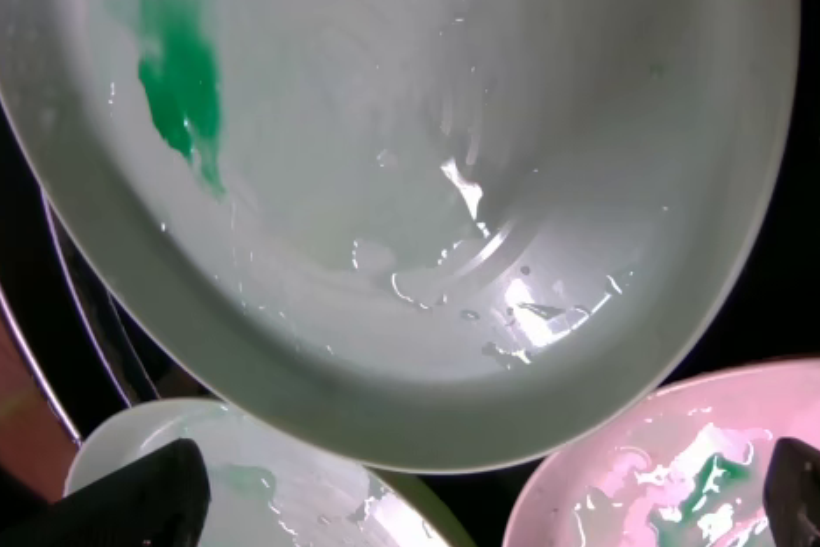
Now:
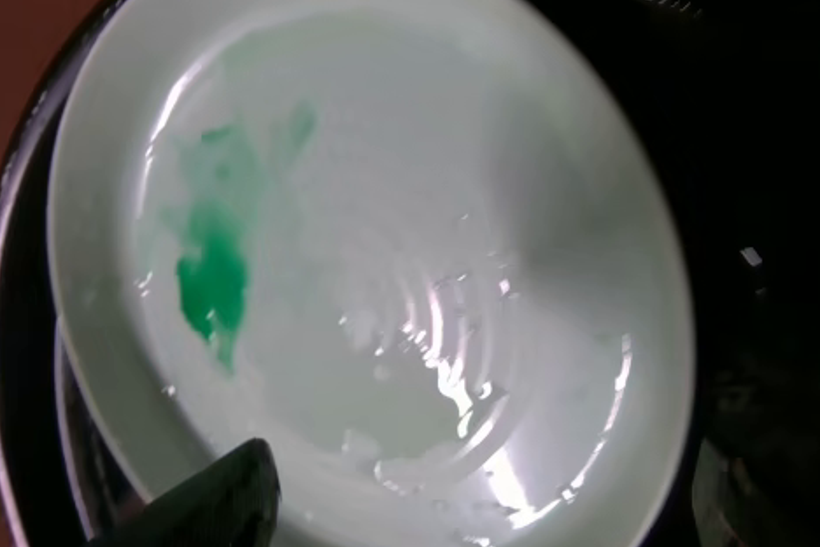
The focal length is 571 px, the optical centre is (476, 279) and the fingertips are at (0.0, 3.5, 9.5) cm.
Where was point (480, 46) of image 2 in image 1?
out of view
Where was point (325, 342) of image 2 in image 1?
[316, 141]
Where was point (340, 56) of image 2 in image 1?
out of view
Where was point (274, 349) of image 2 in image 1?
[261, 157]
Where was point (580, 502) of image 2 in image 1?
[633, 294]
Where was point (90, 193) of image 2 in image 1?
out of view
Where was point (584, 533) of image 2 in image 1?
[639, 330]
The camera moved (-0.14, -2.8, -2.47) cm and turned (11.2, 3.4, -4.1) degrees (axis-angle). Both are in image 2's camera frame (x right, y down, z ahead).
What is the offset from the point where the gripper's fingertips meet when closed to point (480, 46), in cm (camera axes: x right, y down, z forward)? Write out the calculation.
Match in image 1: out of view, so can't triangulate
Estimated depth ≈ 12.1 cm
Right of the camera = (x - centre x) × depth / focal length = (480 - 476) × 12.1 / 571 = 0.1 cm
Down from the camera = (y - centre y) × depth / focal length = (46 - 279) × 12.1 / 571 = -4.9 cm
Offset = (right, down, depth) - fingertips = (0.1, -4.9, 12.1) - (0.0, 3.5, 9.5) = (0.1, -8.4, 2.6) cm
If I closed now, would that point be between the fingertips? no
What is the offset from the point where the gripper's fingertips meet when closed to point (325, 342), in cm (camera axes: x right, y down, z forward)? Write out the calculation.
Match in image 1: (316, 141)
Lens distortion: small
With the camera's turn undone = (316, 141) rotated by (-11.2, -3.4, 4.1) degrees = (290, 242)
Parallax in y = 242 - 342 = -100 px
Pixels from centre = 242 - 279 = -37 px
Depth = (focal length × move down - pixels from centre × move ahead) / parallax = (571 × (-2.8) - (-37) × (-2.47)) / (-100) = (-1598.8 - 91.39) / (-100) = -1690.19 / (-100) = 16.9 cm
Right of the camera = (x - centre x) × depth / focal length = (325 - 476) × 16.9 / 571 = -4.5 cm
Down from the camera = (y - centre y) × depth / focal length = (342 - 279) × 16.9 / 571 = 1.9 cm
Offset = (right, down, depth) - fingertips = (-4.5, 1.9, 16.9) - (0.0, 3.5, 9.5) = (-4.5, -1.6, 7.4) cm
If I closed now, would that point be between the fingertips? no
